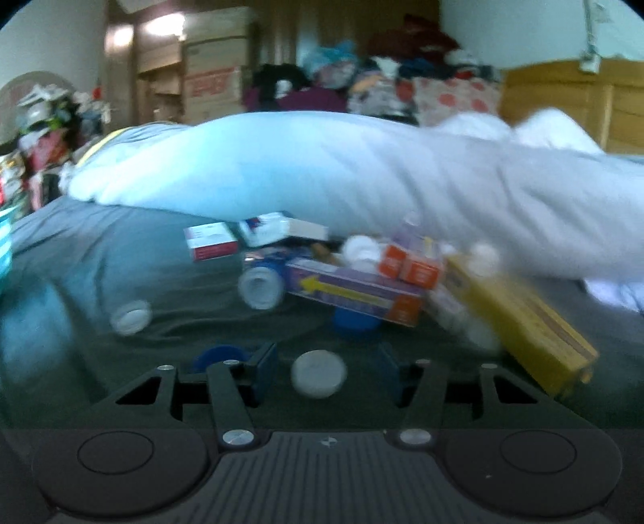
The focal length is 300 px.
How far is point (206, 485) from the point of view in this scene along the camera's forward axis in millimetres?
41

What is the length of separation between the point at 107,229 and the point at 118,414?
1.805 feet

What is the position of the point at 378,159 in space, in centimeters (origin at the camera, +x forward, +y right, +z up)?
(38.2, 6.7, 16.0)

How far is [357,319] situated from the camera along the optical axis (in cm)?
22.5

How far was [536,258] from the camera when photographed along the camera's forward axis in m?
0.28

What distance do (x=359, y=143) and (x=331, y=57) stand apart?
1.43 metres

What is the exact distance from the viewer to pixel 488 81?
1.02m

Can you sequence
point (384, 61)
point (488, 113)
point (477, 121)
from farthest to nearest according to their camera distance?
1. point (384, 61)
2. point (488, 113)
3. point (477, 121)

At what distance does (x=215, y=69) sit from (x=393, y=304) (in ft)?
6.03

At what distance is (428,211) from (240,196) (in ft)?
0.93

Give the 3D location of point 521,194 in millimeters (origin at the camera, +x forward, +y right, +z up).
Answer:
(302, 233, 101)

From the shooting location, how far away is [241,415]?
0.211 feet

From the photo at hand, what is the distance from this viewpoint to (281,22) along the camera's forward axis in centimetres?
147.1

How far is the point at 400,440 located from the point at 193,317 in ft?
0.76

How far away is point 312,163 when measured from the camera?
0.41 m

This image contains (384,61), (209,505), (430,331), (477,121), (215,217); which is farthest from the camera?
(384,61)

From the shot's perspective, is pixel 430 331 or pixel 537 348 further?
pixel 430 331

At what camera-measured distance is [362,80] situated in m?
1.39

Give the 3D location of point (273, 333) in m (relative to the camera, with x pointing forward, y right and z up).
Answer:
(0.228, -0.043, -0.043)

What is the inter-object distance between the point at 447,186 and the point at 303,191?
193mm

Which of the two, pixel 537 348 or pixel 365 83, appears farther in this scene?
pixel 365 83

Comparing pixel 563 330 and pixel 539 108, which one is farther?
pixel 539 108

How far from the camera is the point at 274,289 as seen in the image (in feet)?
0.80
